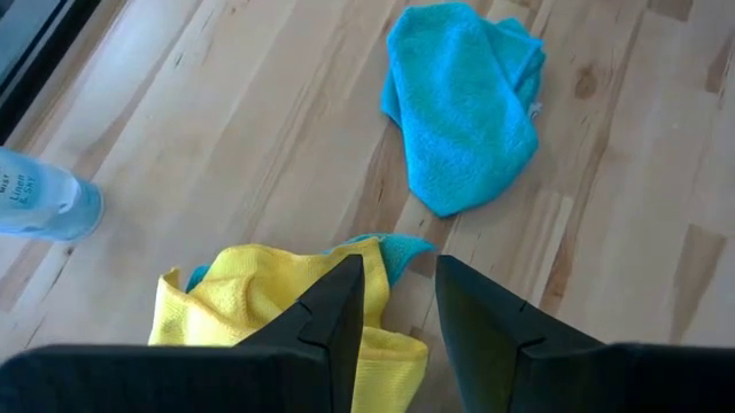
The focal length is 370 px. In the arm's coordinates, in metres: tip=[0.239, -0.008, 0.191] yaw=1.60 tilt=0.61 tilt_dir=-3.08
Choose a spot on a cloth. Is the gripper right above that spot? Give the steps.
Cloth: at (463, 80)
Where the gripper would land: (390, 297)
Offset right in the image: about 0.065 m
Offset up in the image: about 0.180 m
Image right, in the arm's axes = (cos(yaw), sin(yaw)) = (cos(1.60), sin(1.60)) = (-0.029, 1.000)
Image up, in the arm's axes = (-sin(yaw), cos(yaw)) = (-1.000, -0.029)
Move = offset right * image right + offset up * image up = 0.065 * (-0.029, 1.000) + 0.180 * (-1.000, -0.029) = (-0.182, 0.060) m
Target = tip + move = (0.239, -0.008) + (-0.182, 0.060) = (0.057, 0.052) m
Length of the move = sqrt((-0.182)^2 + 0.060^2) = 0.192 m
Lined up (within 0.02 m)? 0.192 >= 0.02, so no
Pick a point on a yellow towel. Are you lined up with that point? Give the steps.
Yellow towel: at (258, 277)
Where the gripper would land: (390, 297)
Offset right in the image: about -0.090 m
Offset up in the image: about 0.013 m
Image right, in the arm's axes = (cos(yaw), sin(yaw)) = (cos(1.60), sin(1.60)) = (-0.029, 1.000)
Image up, in the arm's axes = (-sin(yaw), cos(yaw)) = (-1.000, -0.029)
Move = offset right * image right + offset up * image up = -0.090 * (-0.029, 1.000) + 0.013 * (-1.000, -0.029) = (-0.010, -0.090) m
Target = tip + move = (0.239, -0.008) + (-0.010, -0.090) = (0.229, -0.098) m
Length of the move = sqrt((-0.010)^2 + (-0.090)^2) = 0.091 m
Lined up (within 0.02 m)? 0.091 >= 0.02, so no
